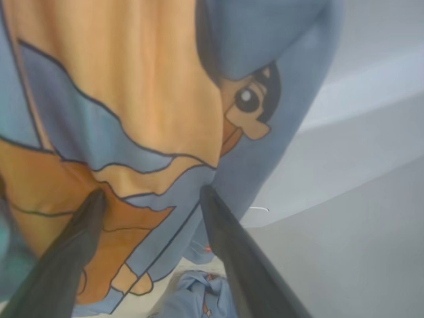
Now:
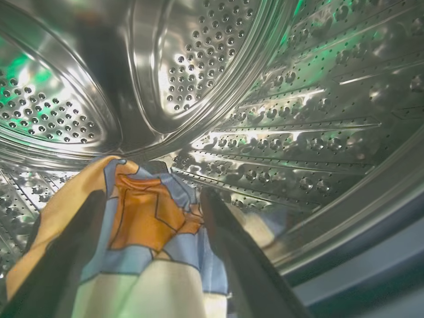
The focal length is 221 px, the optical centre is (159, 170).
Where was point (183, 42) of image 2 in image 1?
out of view
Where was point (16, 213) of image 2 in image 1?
out of view
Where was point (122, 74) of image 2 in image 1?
out of view
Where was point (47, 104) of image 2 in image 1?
out of view
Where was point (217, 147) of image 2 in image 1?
out of view
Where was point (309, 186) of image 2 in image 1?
out of view
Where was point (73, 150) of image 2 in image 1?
out of view
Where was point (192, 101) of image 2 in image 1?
out of view
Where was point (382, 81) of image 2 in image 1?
out of view
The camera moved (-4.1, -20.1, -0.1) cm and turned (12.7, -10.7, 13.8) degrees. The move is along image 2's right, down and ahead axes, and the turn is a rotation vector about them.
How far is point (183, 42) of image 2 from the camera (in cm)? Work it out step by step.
Match in image 1: out of view, so can't triangulate
Depth ≈ 30.7 cm
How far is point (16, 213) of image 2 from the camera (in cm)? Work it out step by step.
Match in image 1: out of view, so can't triangulate
Depth ≈ 28.5 cm
